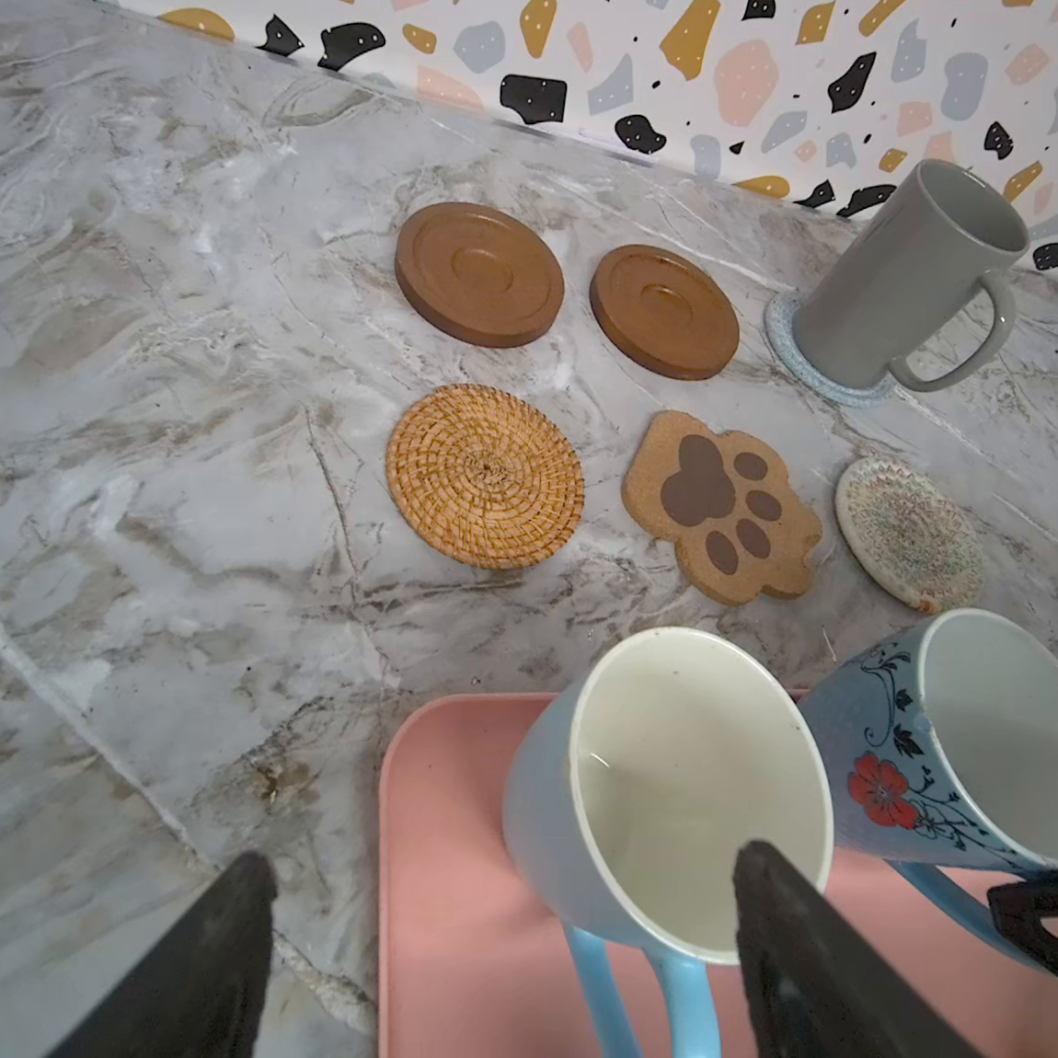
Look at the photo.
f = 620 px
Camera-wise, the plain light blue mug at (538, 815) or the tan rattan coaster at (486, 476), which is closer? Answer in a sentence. Weighing the plain light blue mug at (538, 815) against the tan rattan coaster at (486, 476) for camera distance, the nearer is the plain light blue mug.
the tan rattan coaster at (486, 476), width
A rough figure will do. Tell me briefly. The tan rattan coaster at (486, 476) is roughly 11 cm across.
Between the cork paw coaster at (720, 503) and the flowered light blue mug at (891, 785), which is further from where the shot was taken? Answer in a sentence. In terms of distance to the camera, between the flowered light blue mug at (891, 785) and the cork paw coaster at (720, 503) the larger belongs to the cork paw coaster.
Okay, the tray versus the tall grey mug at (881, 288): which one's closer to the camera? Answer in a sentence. The nearer to the camera, of the tray and the tall grey mug at (881, 288), is the tray.
